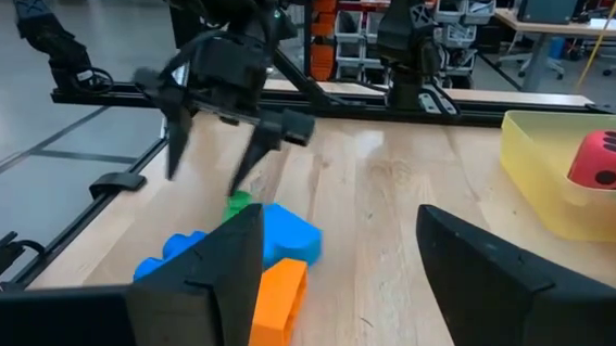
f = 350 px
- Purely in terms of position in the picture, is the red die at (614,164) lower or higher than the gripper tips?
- Higher.
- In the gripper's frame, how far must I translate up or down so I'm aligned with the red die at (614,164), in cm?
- Down 6.9 cm.
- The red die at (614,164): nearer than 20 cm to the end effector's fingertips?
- No.
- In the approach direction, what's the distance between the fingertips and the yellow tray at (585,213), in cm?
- 19.8 cm.
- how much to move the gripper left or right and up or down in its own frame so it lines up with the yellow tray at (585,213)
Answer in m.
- Right 0.250 m, down 0.109 m.
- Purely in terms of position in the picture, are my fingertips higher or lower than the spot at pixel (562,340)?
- Higher.
